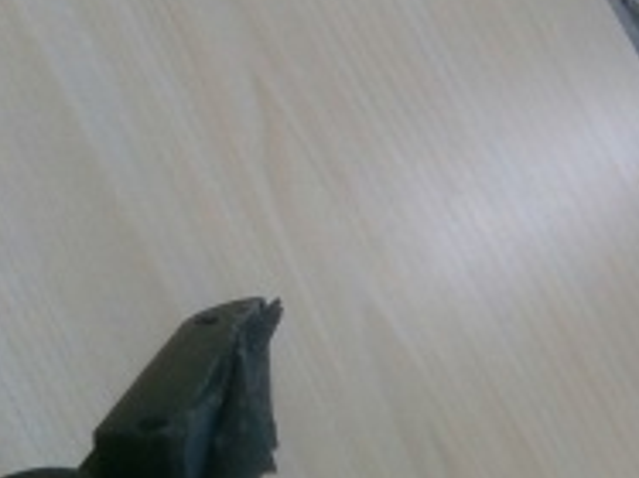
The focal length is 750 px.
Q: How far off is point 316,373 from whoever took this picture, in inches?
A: 8.8in.
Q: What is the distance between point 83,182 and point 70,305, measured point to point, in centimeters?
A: 3.5cm.
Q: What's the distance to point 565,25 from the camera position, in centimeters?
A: 44.4cm.
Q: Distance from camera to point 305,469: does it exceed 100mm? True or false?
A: True.
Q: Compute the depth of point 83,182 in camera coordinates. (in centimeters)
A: 20.6cm.
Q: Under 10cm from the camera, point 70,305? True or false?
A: False.
